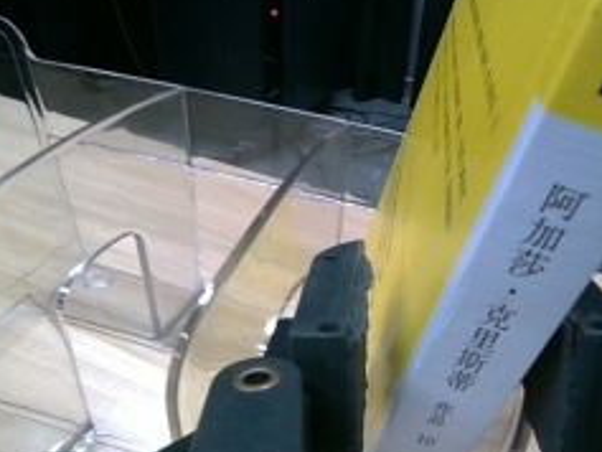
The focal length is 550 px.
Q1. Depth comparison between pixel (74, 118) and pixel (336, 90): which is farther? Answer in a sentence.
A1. Pixel (336, 90) is further away.

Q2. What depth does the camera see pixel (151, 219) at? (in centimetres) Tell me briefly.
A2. Around 26.2 centimetres.

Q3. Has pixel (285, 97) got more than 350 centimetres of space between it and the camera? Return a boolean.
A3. False

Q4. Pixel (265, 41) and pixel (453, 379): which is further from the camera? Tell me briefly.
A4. Farther: pixel (265, 41)

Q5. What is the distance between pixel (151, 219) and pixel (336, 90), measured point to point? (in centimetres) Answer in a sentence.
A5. That's roughly 182.1 centimetres.

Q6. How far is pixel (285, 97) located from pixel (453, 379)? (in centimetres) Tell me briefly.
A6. Around 161.3 centimetres, point to point.

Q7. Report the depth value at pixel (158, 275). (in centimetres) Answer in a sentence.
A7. I'd estimate 28.0 centimetres.

